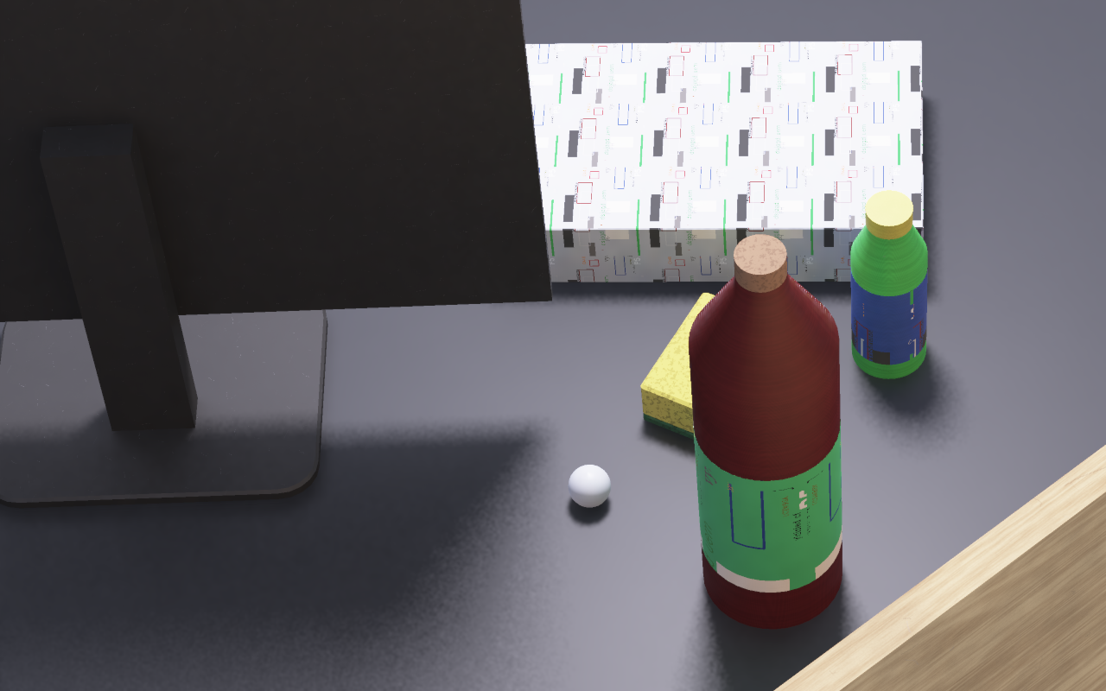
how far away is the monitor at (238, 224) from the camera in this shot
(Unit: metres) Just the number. 2.32
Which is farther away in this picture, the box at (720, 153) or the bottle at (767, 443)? box
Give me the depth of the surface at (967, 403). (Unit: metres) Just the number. 2.42
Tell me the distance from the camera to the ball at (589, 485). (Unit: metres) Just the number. 2.37
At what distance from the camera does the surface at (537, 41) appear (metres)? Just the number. 2.65
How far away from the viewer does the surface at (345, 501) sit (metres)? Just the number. 2.40
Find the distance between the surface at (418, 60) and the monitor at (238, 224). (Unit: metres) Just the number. 0.19
